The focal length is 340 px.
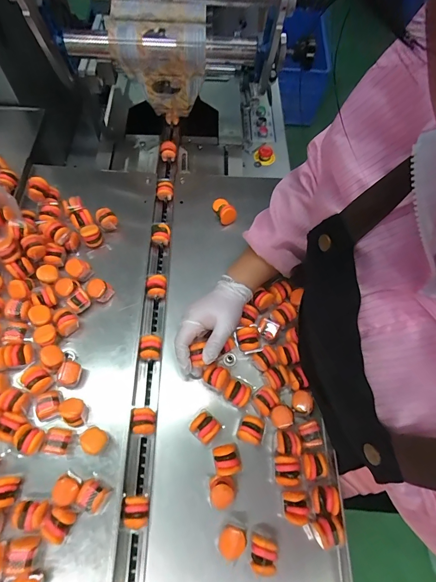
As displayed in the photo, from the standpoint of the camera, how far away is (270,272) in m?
0.498

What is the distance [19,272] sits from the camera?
1.625ft

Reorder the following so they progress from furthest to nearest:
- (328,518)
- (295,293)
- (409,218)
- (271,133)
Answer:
1. (271,133)
2. (295,293)
3. (328,518)
4. (409,218)

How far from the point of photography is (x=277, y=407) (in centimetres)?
44.7

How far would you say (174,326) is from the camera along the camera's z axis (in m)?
0.511

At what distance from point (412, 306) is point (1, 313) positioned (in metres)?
0.509

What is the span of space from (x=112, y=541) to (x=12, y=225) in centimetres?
44.0

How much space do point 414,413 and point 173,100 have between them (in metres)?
0.631

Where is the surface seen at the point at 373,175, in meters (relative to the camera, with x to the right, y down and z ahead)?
(0.127, -0.094, 0.275)

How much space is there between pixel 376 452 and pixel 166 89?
63.0 centimetres

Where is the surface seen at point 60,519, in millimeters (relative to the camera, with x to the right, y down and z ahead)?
(-173, 251, 372)

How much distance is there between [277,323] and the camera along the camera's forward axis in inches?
19.79

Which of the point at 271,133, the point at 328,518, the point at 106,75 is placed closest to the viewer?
the point at 328,518

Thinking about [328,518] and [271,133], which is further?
[271,133]

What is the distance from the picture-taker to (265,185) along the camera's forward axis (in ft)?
2.181

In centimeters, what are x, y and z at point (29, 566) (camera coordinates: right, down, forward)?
(-20.2, 29.5, 36.3)

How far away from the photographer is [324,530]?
0.389 metres

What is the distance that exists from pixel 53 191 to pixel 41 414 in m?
0.356

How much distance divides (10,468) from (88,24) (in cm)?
84.1

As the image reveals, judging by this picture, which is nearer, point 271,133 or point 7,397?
point 7,397

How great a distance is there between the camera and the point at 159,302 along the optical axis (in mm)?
555

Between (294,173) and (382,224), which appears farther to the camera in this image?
(294,173)

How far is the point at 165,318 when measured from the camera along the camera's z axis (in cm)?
51.8
